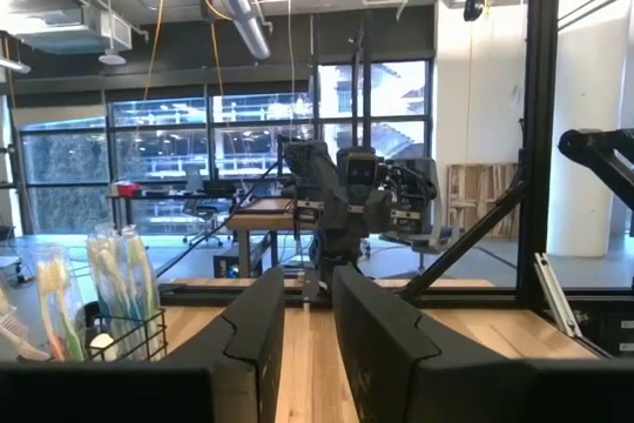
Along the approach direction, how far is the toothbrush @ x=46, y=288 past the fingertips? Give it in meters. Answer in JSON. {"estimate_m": 0.216}
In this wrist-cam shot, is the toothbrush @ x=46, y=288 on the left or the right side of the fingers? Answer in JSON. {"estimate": "left"}
